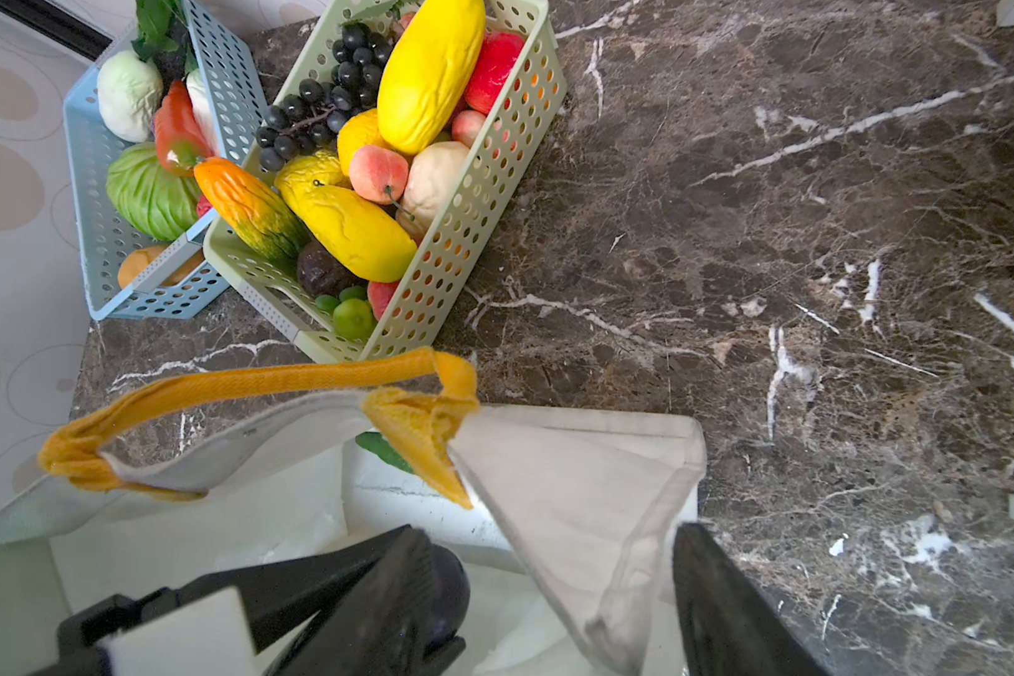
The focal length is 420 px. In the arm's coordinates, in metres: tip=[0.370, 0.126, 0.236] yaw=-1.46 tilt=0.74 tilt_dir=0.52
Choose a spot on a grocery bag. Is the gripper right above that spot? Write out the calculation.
Grocery bag: at (62, 545)
Going straight down, the gripper lands at: (653, 449)
Error right in the picture ≈ -0.244 m
Error up in the picture ≈ -0.028 m
Picture right, in the arm's axes = (cos(yaw), sin(yaw)) = (cos(-1.46), sin(-1.46)) = (0.111, -0.994)
Picture up, in the arm's axes = (-sin(yaw), cos(yaw)) = (0.994, 0.111)
Move = error right * picture right + error up * picture up = -0.244 * (0.111, -0.994) + (-0.028) * (0.994, 0.111) = (-0.055, 0.239) m
New position = tip + move = (0.370, 0.126) + (-0.055, 0.239) = (0.315, 0.365) m
Length of the move = sqrt((-0.055)^2 + 0.239^2) = 0.245 m
Lined up (within 0.02 m)? 0.245 >= 0.02, so no
